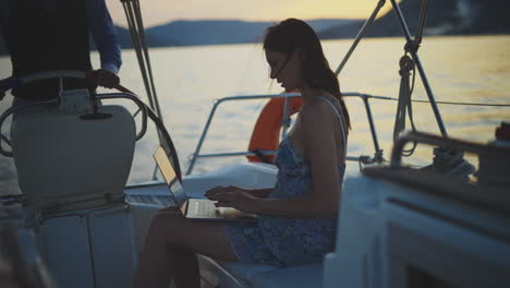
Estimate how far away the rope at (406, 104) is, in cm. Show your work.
Edge pixels: (404, 54), (405, 156)
Real span ≈ 38.7 cm
Span in the image = √((405 − 404)² + (156 − 54)²) = 102 px
Focal length ≈ 540 px
Distance = focal length × real span / span in the image = 540 × 38.7 / 102 = 204.9 cm
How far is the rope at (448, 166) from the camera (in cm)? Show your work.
Edge pixels: (422, 168), (475, 172)
Real span ≈ 13.9 cm
Span in the image = √((475 − 422)² + (172 − 168)²) = 53 px
Distance = focal length × real span / span in the image = 540 × 13.9 / 53 = 141.6 cm
